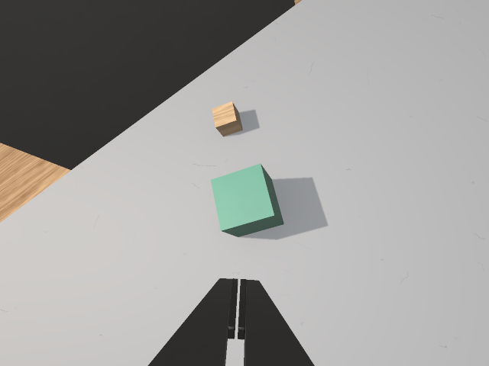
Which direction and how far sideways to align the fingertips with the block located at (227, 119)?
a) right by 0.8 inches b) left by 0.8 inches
b
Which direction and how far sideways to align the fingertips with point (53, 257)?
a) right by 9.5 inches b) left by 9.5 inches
b
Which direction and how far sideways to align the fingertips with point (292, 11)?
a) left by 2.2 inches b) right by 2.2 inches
b
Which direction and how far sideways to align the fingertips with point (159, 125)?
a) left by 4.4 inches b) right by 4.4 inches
a
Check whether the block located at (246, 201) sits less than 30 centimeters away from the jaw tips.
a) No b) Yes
b
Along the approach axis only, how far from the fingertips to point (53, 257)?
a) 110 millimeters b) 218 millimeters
b
